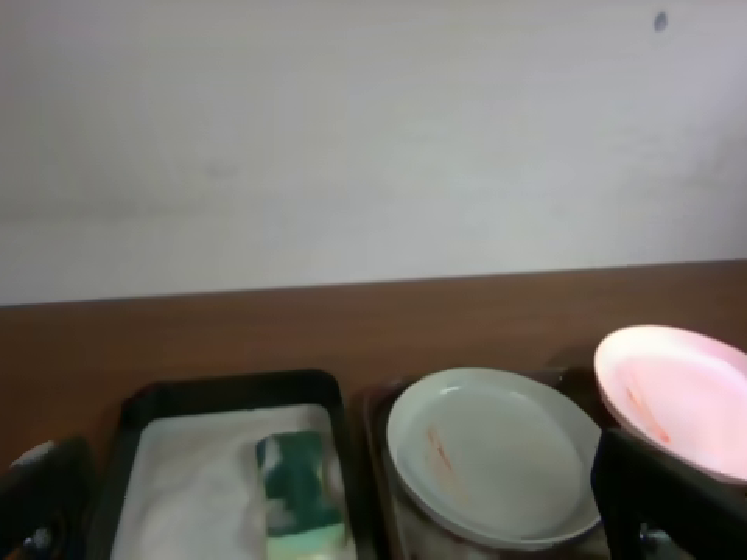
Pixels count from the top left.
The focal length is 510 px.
1. Determine the left-right offset of the green sponge from the fingertips.
[1] 2.7 centimeters to the left
[2] 2.7 centimeters to the right
[1] 2.7 centimeters to the left
2. how far in front of the tool tip is the green sponge, along the approach
[1] 77.7 centimeters
[2] 16.1 centimeters
[3] 35.3 centimeters
[2] 16.1 centimeters
3. State the up/down offset of the green sponge from the gripper's pointing line in the tool frame.
[1] 22.9 centimeters down
[2] 22.9 centimeters up
[1] 22.9 centimeters down
